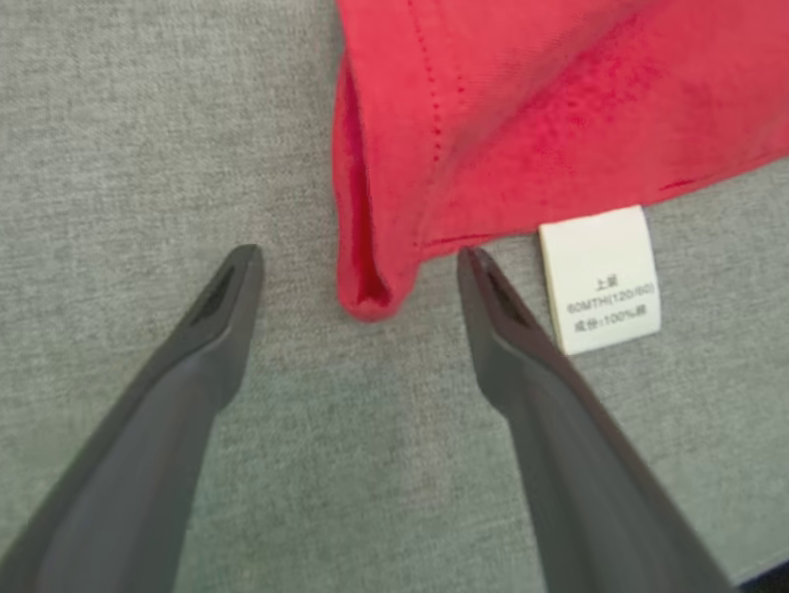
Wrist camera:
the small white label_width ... 28mm
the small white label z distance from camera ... 116mm
